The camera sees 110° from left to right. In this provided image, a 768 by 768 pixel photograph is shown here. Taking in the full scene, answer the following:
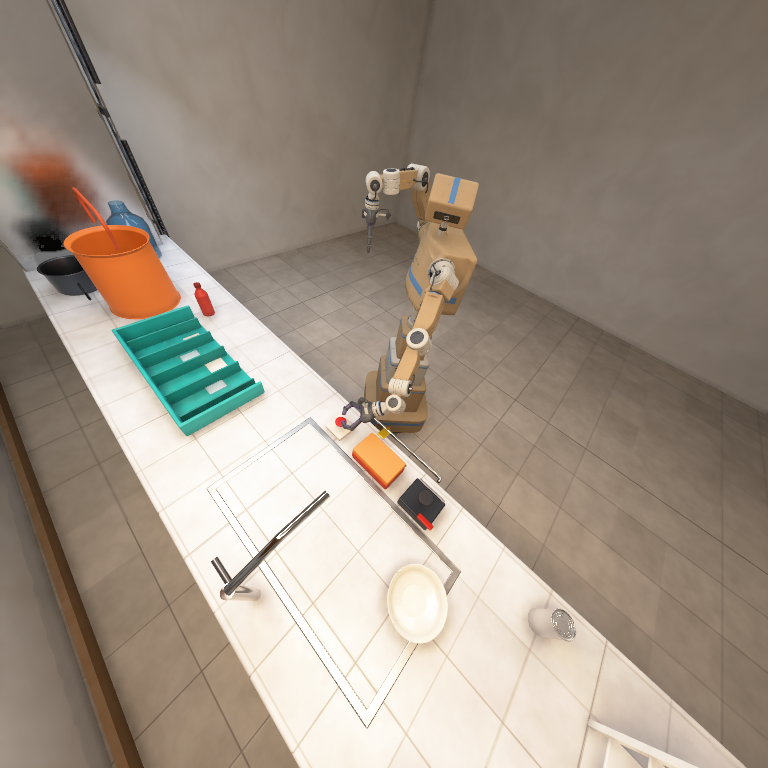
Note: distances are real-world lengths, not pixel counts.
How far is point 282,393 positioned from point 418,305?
0.77 m

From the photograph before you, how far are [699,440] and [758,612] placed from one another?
57.39 inches

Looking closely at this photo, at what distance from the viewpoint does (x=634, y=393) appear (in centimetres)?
296.9

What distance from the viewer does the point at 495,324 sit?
3.42 m

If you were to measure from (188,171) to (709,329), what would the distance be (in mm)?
5726

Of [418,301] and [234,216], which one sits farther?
[234,216]

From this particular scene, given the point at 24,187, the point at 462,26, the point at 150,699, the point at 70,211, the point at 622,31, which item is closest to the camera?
the point at 150,699

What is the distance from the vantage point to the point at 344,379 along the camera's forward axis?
2.50 metres

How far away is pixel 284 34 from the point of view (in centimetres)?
248.6

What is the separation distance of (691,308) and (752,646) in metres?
3.08

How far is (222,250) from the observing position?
3203mm

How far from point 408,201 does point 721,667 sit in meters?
5.96

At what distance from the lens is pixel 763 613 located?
1770 mm

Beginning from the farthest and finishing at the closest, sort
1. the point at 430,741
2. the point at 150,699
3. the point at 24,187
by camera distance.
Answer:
the point at 24,187 → the point at 150,699 → the point at 430,741

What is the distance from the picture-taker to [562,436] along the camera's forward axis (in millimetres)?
2450

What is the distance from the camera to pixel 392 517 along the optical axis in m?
0.96

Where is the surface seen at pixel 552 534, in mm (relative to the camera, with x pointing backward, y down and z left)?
(-1893, 1057, -1184)

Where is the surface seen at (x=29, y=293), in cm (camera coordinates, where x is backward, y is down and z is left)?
(-230.3, -77.4, 303.0)

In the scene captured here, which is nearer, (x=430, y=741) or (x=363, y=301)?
(x=430, y=741)

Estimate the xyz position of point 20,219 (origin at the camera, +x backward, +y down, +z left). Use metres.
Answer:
(-1.367, -0.834, 1.844)

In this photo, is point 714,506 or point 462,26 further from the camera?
point 462,26

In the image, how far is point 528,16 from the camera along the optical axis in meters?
2.79

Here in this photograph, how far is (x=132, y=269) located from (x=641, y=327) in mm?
4946
